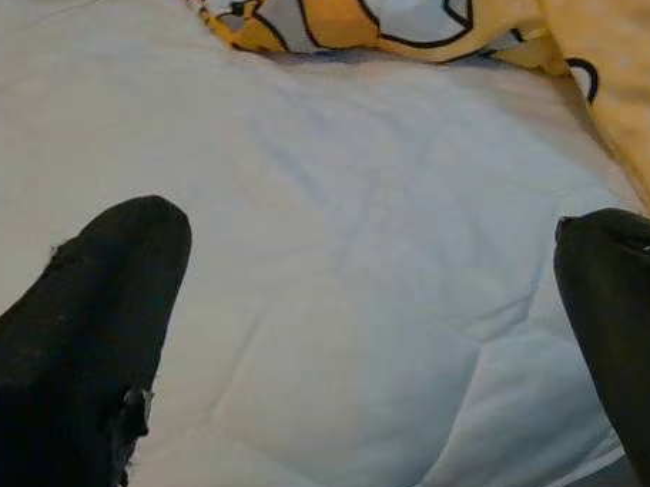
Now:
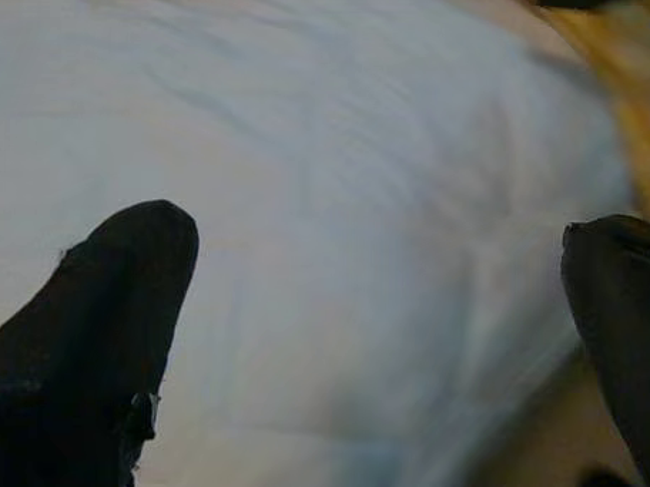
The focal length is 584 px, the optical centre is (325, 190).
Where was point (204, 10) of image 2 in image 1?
[315, 88]
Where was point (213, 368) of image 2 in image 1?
[210, 377]
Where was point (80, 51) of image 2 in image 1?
[207, 99]
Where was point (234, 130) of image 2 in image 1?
[301, 189]
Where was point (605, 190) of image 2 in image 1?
hidden
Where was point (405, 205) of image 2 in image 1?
[424, 291]
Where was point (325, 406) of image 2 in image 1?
[292, 444]
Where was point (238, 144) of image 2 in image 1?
[300, 202]
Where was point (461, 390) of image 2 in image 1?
[429, 482]
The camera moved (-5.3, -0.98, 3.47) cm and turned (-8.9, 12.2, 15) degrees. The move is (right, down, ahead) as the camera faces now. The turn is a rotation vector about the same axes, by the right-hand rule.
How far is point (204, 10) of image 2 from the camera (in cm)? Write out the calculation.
Same point in image 1: (315, 88)
Lens distortion: small
Without the rotation = (315, 88) rotated by (8.9, -12.2, -15) degrees = (146, 10)
Shift in x = 146 − 204 = -58 px
Pixels from centre = 146 − 325 = -179 px
Depth = (focal length × move right − pixels from centre × move ahead) ÷ shift = (584 × (-5.3) − (-179) × 3.47) ÷ (-58) = (-3095.2 − (-621.13)) ÷ (-58) = -2474.07 ÷ (-58) = 42.7 cm
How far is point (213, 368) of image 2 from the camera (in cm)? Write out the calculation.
Same point in image 1: (210, 377)
Lens distortion: small
Without the rotation = (210, 377) rotated by (8.9, -12.2, -15) degrees = (125, 329)
Shift in x = 125 − 213 = -88 px
Pixels from centre = 125 − 325 = -200 px
Depth = (focal length × move right − pixels from centre × move ahead) ÷ shift = (584 × (-5.3) − (-200) × 3.47) ÷ (-88) = (-3095.2 − (-694)) ÷ (-88) = -2401.2 ÷ (-88) = 27.3 cm
